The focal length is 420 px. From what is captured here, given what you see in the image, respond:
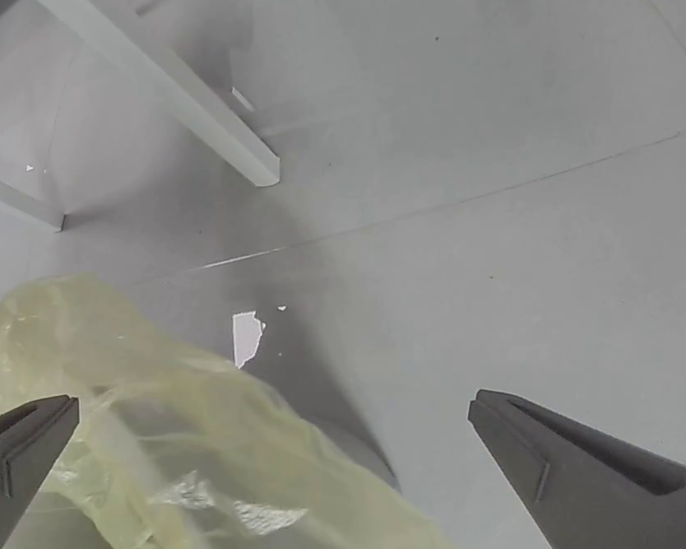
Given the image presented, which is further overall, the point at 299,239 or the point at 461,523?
the point at 299,239

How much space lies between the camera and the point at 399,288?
322mm

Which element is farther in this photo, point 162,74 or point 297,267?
point 297,267

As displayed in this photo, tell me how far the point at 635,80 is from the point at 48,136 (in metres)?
0.771

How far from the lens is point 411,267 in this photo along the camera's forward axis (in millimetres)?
322

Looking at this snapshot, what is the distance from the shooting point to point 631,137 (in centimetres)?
28.2

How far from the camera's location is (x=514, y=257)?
0.297 m

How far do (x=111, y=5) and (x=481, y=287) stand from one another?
0.306 m

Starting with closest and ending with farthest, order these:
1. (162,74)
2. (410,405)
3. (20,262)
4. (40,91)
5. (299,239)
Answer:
(162,74), (410,405), (299,239), (20,262), (40,91)

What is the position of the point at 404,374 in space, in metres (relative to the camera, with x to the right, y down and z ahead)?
(0.044, 0.070, 0.306)

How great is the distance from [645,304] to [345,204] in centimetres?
23.3

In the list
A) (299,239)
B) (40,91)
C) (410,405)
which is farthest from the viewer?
(40,91)

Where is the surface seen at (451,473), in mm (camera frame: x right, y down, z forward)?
(74, 133, 279)

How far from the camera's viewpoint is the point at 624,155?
28.2cm

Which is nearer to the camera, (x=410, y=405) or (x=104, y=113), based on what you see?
(x=410, y=405)

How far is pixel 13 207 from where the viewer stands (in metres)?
0.440

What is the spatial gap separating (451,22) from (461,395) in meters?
0.320

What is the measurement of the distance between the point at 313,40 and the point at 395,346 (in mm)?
320

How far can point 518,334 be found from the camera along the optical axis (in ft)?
0.938

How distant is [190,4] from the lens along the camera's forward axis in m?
0.514

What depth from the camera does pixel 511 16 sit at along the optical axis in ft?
1.102

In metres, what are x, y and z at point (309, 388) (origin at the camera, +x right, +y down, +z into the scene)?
(-0.024, 0.087, 0.326)

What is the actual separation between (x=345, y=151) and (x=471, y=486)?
0.275 metres
